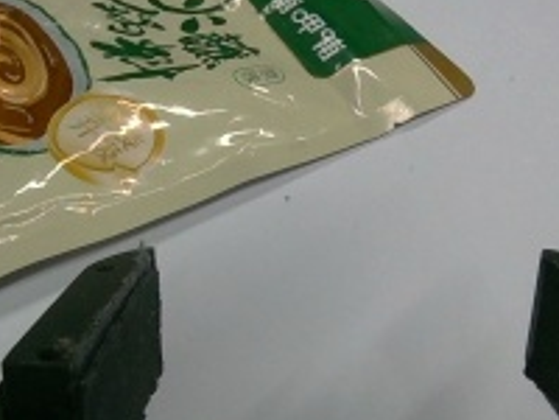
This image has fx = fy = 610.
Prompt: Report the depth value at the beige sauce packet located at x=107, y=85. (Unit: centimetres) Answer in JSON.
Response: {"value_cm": 17.3}

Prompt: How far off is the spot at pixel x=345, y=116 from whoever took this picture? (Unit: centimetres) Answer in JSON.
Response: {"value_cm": 18.8}

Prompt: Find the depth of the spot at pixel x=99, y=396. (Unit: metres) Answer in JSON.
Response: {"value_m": 0.071}

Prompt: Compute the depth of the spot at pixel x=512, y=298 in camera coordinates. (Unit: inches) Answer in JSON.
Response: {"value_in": 6.1}

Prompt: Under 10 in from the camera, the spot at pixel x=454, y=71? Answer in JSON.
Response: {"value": true}

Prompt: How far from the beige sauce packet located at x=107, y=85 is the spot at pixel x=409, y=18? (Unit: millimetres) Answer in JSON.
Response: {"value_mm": 115}

